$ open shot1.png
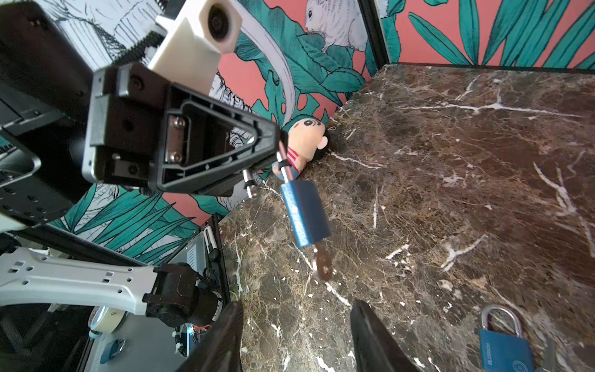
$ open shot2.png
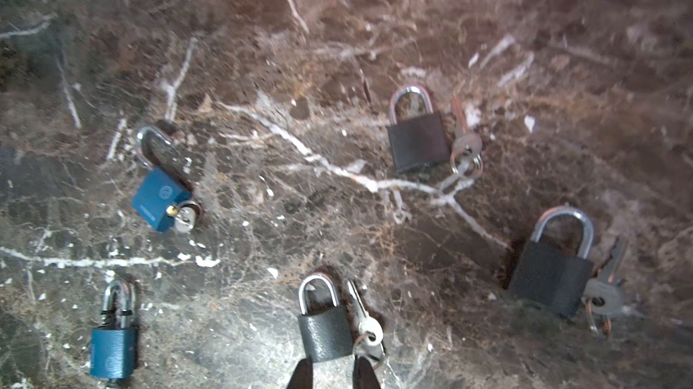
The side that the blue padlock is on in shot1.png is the right.
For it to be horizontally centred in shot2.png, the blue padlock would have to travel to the right.
